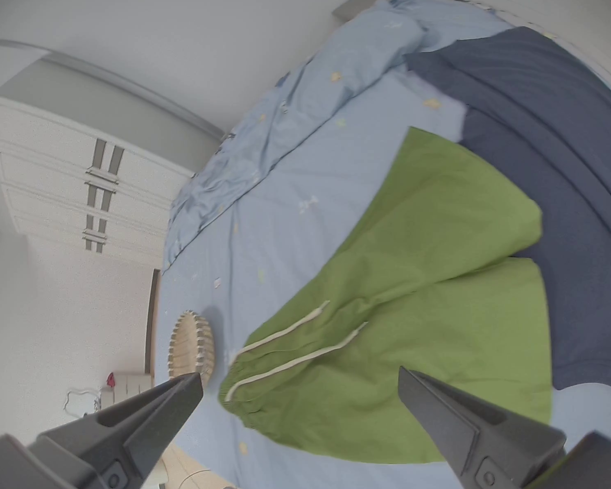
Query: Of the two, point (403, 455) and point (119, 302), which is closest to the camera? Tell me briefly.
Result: Closer: point (403, 455)
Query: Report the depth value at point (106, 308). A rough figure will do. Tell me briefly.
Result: Its depth is about 185 cm.
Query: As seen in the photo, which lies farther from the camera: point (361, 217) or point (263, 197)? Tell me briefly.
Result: Point (263, 197) is further.
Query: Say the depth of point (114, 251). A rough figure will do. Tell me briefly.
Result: Around 166 cm.
